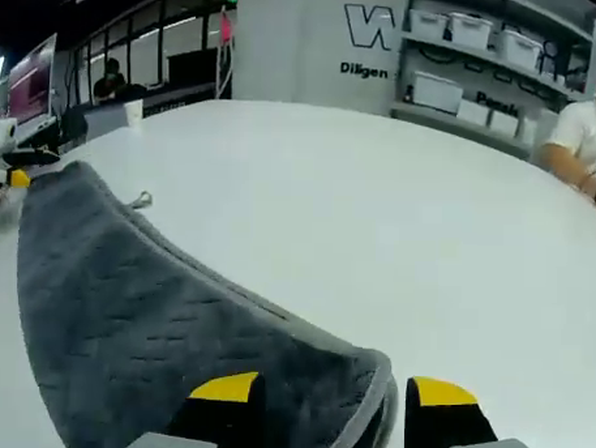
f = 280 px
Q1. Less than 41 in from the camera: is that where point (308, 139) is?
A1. yes

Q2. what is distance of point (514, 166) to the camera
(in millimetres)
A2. Roughly 621 mm.

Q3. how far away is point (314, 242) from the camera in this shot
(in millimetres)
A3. The camera is 266 mm from point (314, 242).

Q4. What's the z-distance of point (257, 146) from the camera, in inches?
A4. Somewhere near 20.5 in.

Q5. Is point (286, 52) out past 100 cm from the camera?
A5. yes

